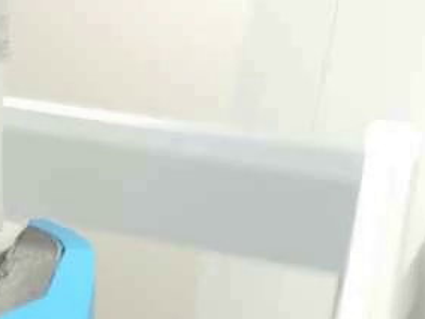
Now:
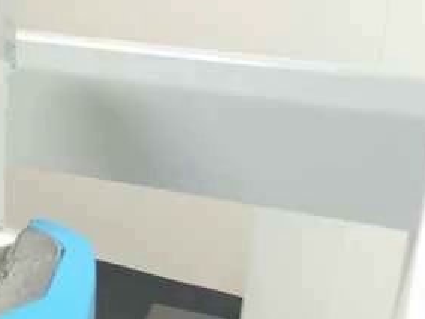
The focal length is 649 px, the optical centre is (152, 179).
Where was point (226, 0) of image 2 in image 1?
[171, 98]
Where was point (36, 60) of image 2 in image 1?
[23, 121]
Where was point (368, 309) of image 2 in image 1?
out of view
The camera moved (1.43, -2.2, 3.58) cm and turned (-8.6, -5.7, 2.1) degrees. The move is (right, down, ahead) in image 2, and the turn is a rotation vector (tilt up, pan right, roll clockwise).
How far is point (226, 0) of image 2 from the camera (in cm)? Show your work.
Match in image 1: (171, 98)
Lens distortion: small
Corrected for the turn = (171, 98) rotated by (8.6, 5.7, -2.1) degrees = (233, -7)
Parallax in x = 233 − 226 = 7 px, too small to triangulate
Depth ≈ 97.1 cm
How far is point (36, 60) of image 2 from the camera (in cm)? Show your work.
Match in image 1: (23, 121)
Lens distortion: small
Corrected for the turn = (23, 121) rotated by (8.6, 5.7, -2.1) degrees = (83, 26)
Parallax in x = 83 − 36 = 47 px
Pixels from centre = 83 − 152 = -69 px
Depth = (focal length × move right − pixels from centre × move ahead) ÷ parallax = (649 × 1.43 − (-69) × 3.58) ÷ 47 = (928.07 − (-247.02)) ÷ 47 = 1175.09 ÷ 47 = 25.0 cm
